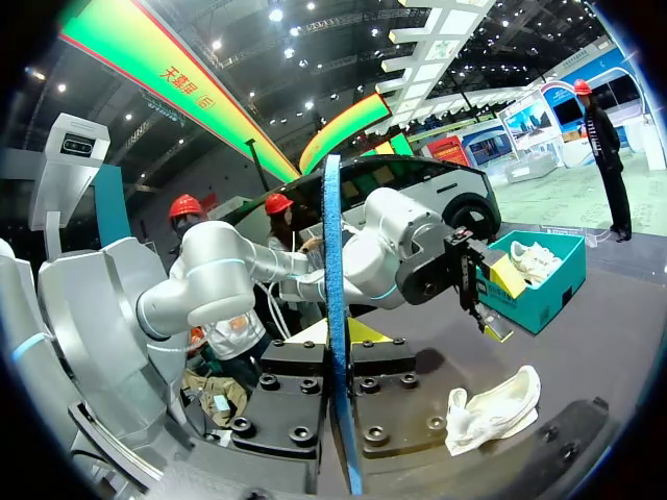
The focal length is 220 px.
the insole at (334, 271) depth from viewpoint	0.09 m
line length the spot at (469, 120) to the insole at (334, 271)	9.28 m
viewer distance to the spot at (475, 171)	2.59 m
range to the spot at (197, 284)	0.33 m
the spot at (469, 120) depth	6.44 m
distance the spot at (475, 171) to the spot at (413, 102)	5.33 m
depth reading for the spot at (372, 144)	6.33 m
